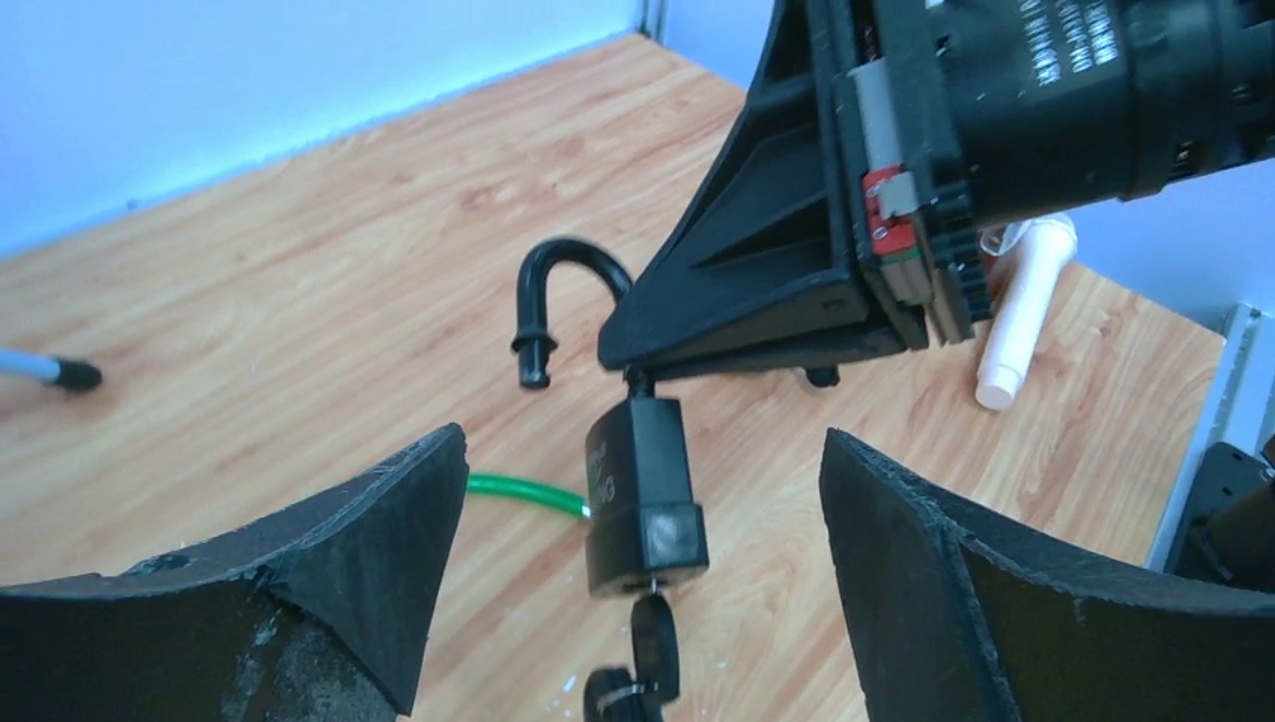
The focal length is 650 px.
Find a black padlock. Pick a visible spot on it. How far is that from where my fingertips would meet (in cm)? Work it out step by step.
Where the fingertips would meet: pixel (643, 443), depth ≈ 14.9 cm
Black padlock: pixel (648, 540), depth ≈ 16.2 cm
Forward = object depth - fingertip depth = 16.2 - 14.9 = 1.3 cm
Right of the fingertips ≈ 0.1 cm
Down from the fingertips ≈ 2.6 cm
Straight-line distance = sqrt(forward^2 + right^2 + down^2) = sqrt(1.3^2 + 0.1^2 + 2.6^2) = 2.9 cm
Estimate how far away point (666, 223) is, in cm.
57.3
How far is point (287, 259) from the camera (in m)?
0.491
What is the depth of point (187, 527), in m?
0.350
